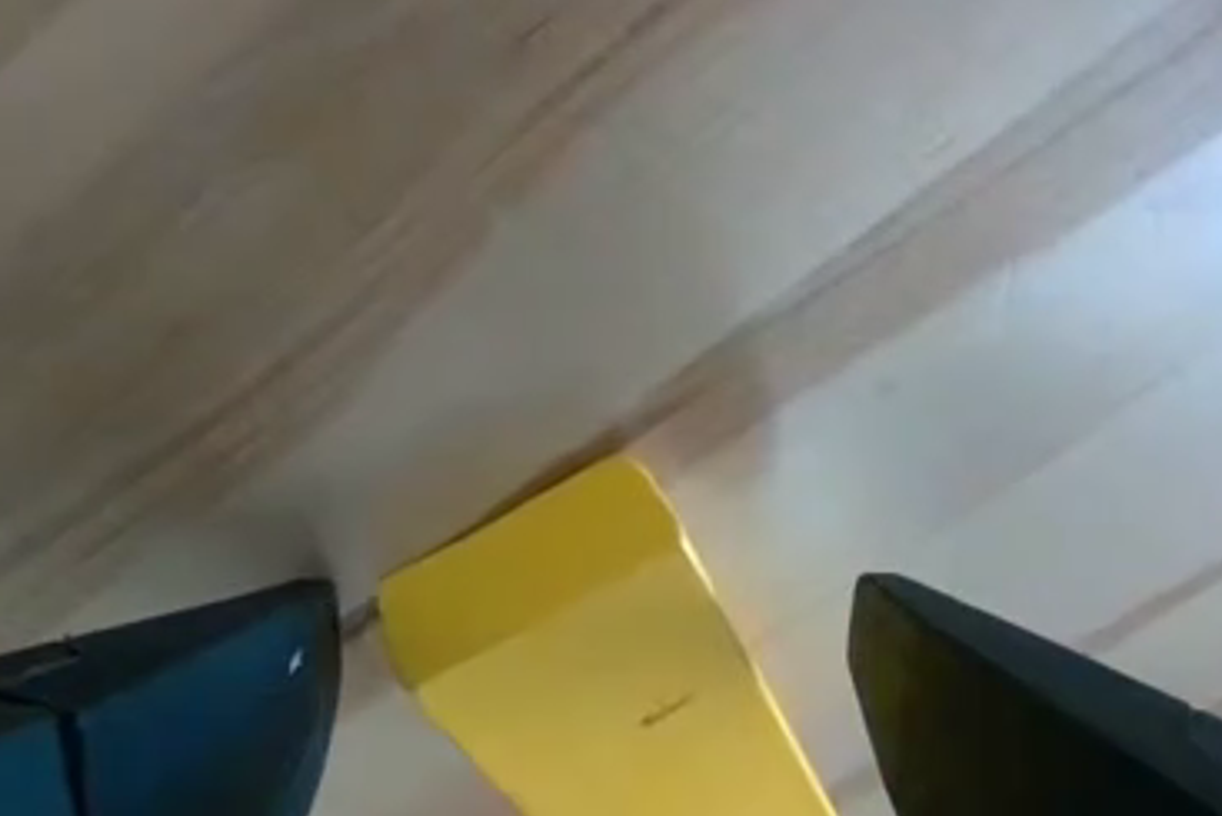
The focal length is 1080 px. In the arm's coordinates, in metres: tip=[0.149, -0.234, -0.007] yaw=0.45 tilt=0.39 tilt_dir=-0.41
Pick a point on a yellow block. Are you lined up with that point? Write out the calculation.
Yellow block: at (571, 657)
Going straight down, the gripper lands at: (579, 629)
Offset right in the image ≈ -0.004 m
Offset up in the image ≈ 0.004 m
Image right, in the arm's axes = (cos(yaw), sin(yaw)) = (cos(0.45), sin(0.45)) = (0.900, 0.435)
Image up, in the arm's axes = (-sin(yaw), cos(yaw)) = (-0.435, 0.900)
Move = offset right × image right + offset up × image up = -0.004 × (0.900, 0.435) + 0.004 × (-0.435, 0.900) = (-0.005, 0.002) m
New position = tip + move = (0.149, -0.234) + (-0.005, 0.002) = (0.144, -0.232) m
Distance to move = √((-0.005)² + 0.002²) = 0.005 m
Lined up (within 0.02 m)? 0.005 < 0.02, so yes
